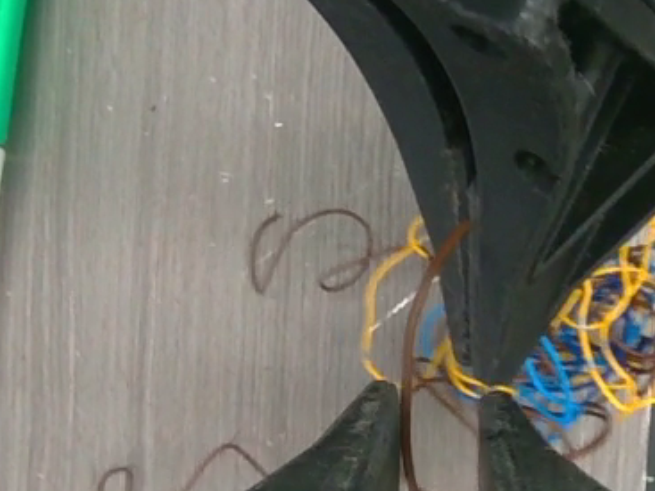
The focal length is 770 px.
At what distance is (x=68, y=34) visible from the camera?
38.4cm

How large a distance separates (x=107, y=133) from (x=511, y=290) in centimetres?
26.9

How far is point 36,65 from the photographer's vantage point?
0.39 m

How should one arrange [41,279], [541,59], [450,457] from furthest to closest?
[41,279] > [450,457] > [541,59]

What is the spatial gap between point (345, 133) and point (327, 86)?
0.074 ft

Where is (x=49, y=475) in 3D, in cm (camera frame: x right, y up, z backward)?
(-12.5, -10.6, -36.7)

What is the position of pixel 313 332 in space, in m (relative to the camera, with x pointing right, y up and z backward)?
(-0.005, -0.039, -0.349)

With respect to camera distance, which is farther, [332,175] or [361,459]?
[332,175]

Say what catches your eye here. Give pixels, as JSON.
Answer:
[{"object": "brown strand", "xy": [406, 413]}]

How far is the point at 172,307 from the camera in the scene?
0.36 m

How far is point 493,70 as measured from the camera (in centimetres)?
10.1

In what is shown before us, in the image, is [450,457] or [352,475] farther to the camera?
[450,457]

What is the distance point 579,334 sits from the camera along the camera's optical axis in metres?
0.32

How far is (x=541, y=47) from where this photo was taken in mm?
86

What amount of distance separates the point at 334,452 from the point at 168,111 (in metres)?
0.29

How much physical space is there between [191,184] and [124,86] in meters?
0.06

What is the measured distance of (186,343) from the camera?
359 mm

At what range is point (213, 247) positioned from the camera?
0.36 metres
